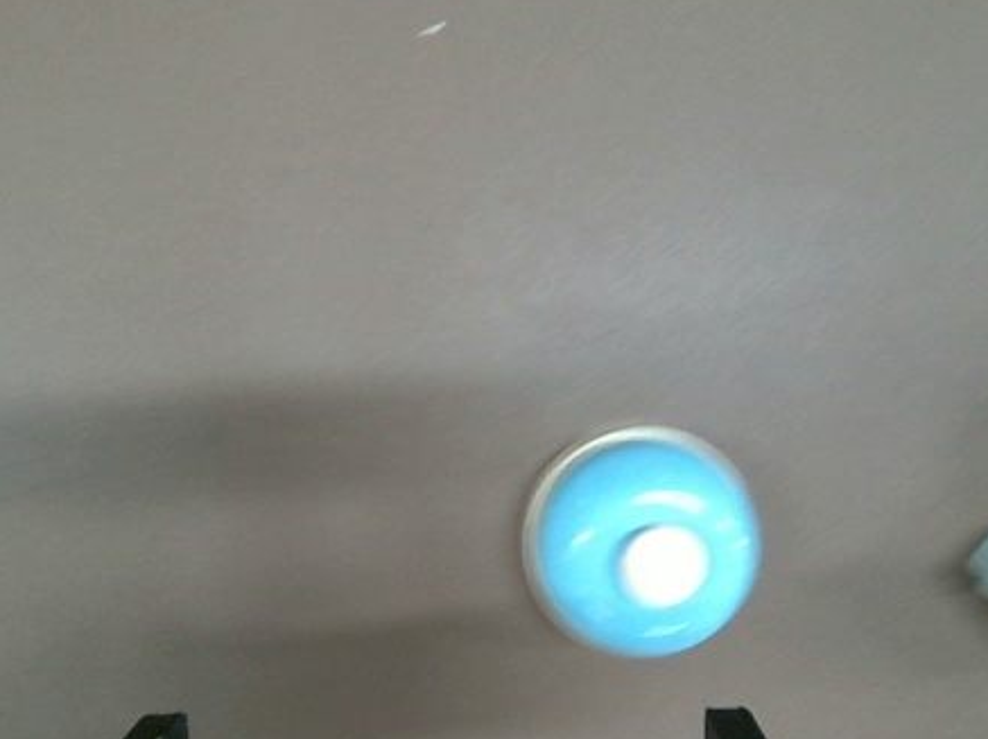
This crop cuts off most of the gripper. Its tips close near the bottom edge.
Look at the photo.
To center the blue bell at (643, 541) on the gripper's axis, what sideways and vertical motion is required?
Right: 4.5 cm, up: 2.1 cm.

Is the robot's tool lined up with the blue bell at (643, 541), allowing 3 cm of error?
No.

